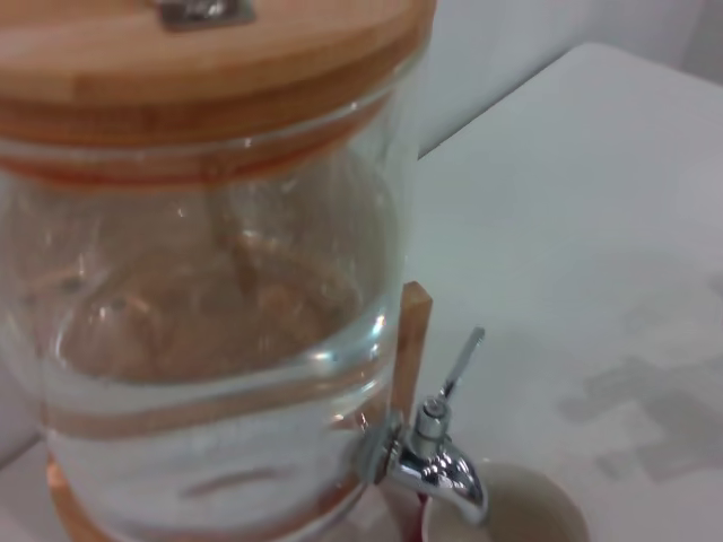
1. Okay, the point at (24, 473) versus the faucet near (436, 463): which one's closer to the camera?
It looks like the faucet near (436, 463) is nearer.
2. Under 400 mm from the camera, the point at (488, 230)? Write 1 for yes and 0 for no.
0
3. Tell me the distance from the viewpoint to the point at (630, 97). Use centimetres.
It's about 73.0 cm away.
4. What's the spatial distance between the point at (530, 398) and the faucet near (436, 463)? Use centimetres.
Approximately 20.2 cm.
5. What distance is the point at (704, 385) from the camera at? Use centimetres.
Looks like 46.7 cm.
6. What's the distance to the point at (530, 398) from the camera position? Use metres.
Estimated at 0.455 m.
